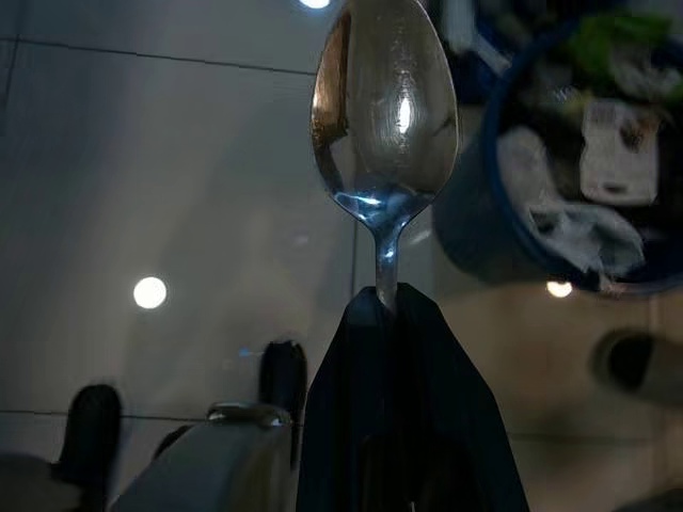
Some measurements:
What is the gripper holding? The gripper is holding a shiny metal spoon.
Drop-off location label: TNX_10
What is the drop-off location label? The drop-off location label is TNX_10.
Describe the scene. A dark gripper holds a metal spoon above a glossy tiled floor that reflects bright lights. A blue bin with rubbish in it stands at the upper right. Dark shoes are visible near the bottom of the view.
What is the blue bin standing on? The tiled floor
how far past the point at [599, 150] is the point at [56, 434], depth-wise
Report lengths in mm. Digits only. 165
